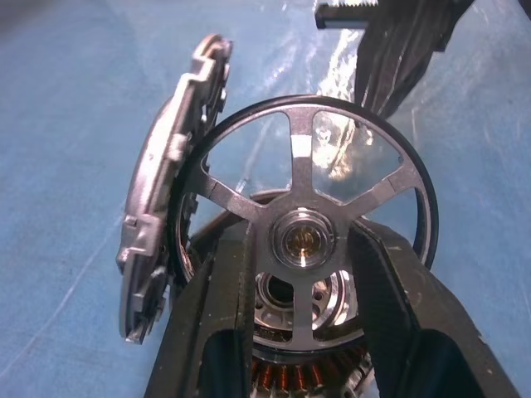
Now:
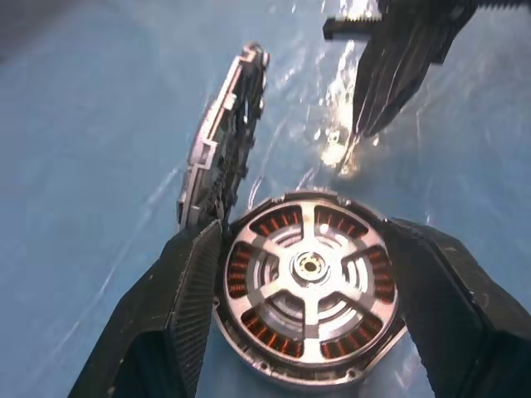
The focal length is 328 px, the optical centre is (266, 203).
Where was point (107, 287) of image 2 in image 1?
[70, 299]
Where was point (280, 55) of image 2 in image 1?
[268, 52]
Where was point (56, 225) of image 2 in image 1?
[18, 231]
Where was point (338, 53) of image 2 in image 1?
[329, 51]
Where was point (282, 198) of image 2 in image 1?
moved
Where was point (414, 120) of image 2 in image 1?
[409, 119]
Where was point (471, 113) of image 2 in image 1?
[469, 112]
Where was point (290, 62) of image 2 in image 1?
[279, 60]
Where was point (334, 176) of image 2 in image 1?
[325, 177]
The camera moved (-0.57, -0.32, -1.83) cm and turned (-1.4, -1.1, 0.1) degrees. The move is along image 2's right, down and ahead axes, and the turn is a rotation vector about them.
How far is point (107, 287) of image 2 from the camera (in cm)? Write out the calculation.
Match in image 1: (70, 299)
Lens distortion: small
With the camera's turn undone = (70, 299) rotated by (1.4, 1.1, -0.1) degrees = (80, 290)
Disparity in x = 80 − 107 = -27 px
Pixels from centre = 80 − 266 = -186 px
Depth = (focal length × move right − pixels from centre × move ahead) ÷ disparity = (328 × (-0.57) − (-186) × (-1.83)) ÷ (-27) = (-186.96 − 340.38) ÷ (-27) = -527.34 ÷ (-27) = 19.5 cm
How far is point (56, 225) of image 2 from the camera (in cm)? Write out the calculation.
Match in image 1: (18, 231)
Lens distortion: too large to triangulate
Estimated depth ≈ 21.8 cm
